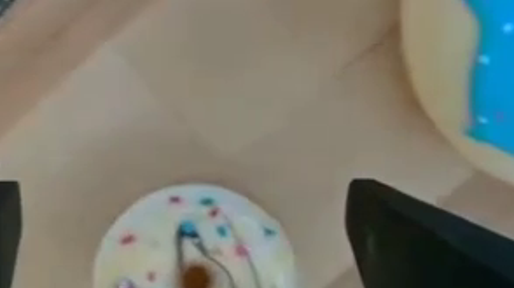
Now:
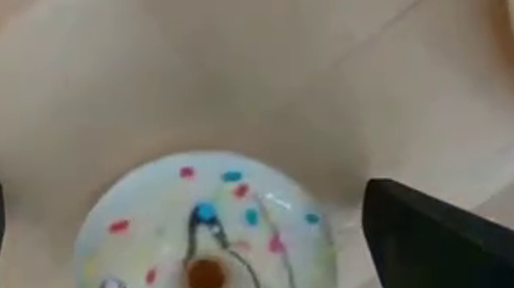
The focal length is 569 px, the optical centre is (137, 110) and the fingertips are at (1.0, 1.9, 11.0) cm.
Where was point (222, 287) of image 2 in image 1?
[208, 286]
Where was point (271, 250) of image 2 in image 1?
[238, 255]
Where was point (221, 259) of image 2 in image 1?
[205, 265]
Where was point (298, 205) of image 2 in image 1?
[257, 221]
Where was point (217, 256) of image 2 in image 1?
[202, 263]
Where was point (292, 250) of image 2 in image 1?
[254, 255]
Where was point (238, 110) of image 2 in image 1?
[213, 155]
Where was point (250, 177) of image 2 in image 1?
[221, 201]
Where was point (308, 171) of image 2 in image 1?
[267, 198]
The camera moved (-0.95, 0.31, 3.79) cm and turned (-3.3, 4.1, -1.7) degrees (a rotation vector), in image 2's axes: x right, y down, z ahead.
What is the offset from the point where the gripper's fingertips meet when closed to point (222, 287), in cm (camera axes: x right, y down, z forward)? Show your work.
Match in image 1: (208, 286)
Lens distortion: small
Corrected for the turn = (208, 286) rotated by (3.3, -4.1, 1.7) degrees = (161, 251)
Disparity in x = 161 - 222 = -61 px
Pixels from centre = 161 - 137 = 24 px
Depth = (focal length * move right - pixels from centre * move ahead) / disparity = (569 * (-0.95) - 24 * 3.79) / (-61) = (-540.55 - 90.96) / (-61) = -631.51 / (-61) = 10.4 cm
Right of the camera = (x - centre x) * depth / focal length = (222 - 137) * 10.4 / 569 = 1.6 cm
Down from the camera = (y - centre y) * depth / focal length = (287 - 110) * 10.4 / 569 = 3.2 cm
Offset = (right, down, depth) - fingertips = (1.6, 3.2, 10.4) - (1.0, 1.9, 11.0) = (0.6, 1.3, -0.6) cm
Between the fingers? maybe
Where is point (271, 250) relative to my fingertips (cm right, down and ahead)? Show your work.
Match in image 1: (238, 255)
Lens distortion: small
Corrected for the turn = (238, 255) rotated by (3.3, -4.1, 1.7) degrees = (192, 222)
Disparity in x = 192 - 271 = -79 px
Pixels from centre = 192 - 137 = 55 px
Depth = (focal length * move right - pixels from centre * move ahead) / disparity = (569 * (-0.95) - 55 * 3.79) / (-79) = (-540.55 - 208.45) / (-79) = -749 / (-79) = 9.5 cm
Right of the camera = (x - centre x) * depth / focal length = (271 - 137) * 9.5 / 569 = 2.2 cm
Down from the camera = (y - centre y) * depth / focal length = (250 - 110) * 9.5 / 569 = 2.3 cm
Offset = (right, down, depth) - fingertips = (2.2, 2.3, 9.5) - (1.0, 1.9, 11.0) = (1.2, 0.4, -1.5) cm
Between the fingers? yes
